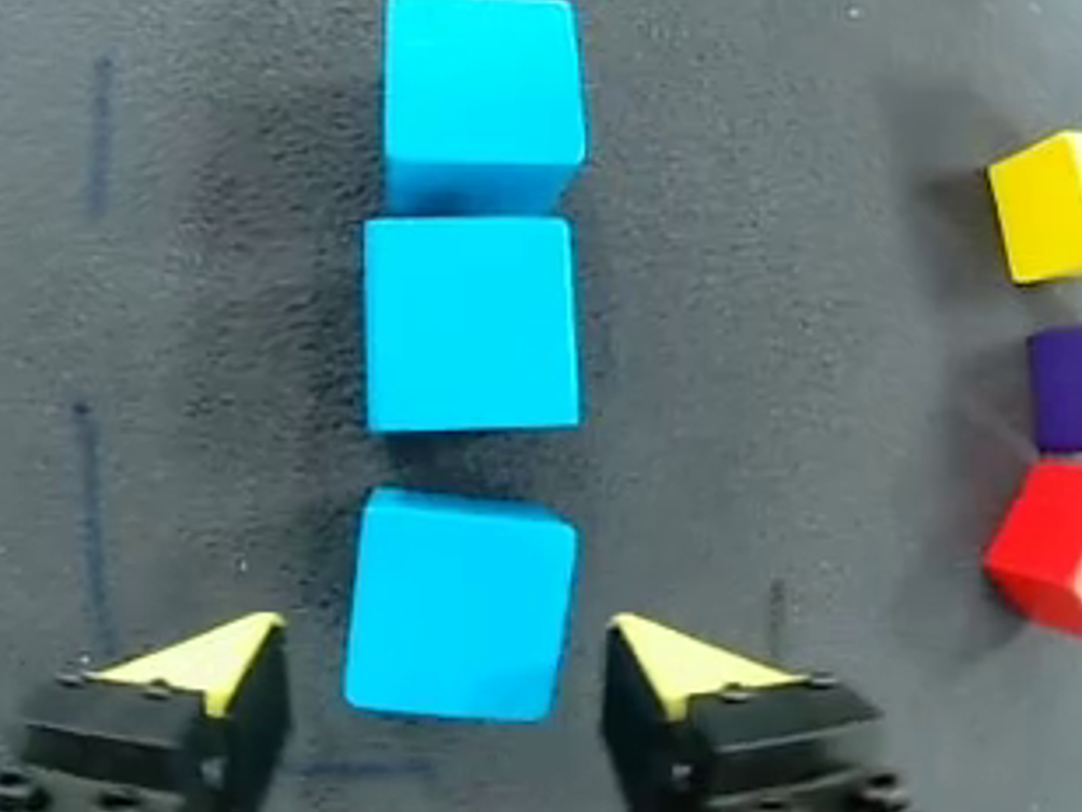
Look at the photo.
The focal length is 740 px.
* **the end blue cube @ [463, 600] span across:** 3 cm.
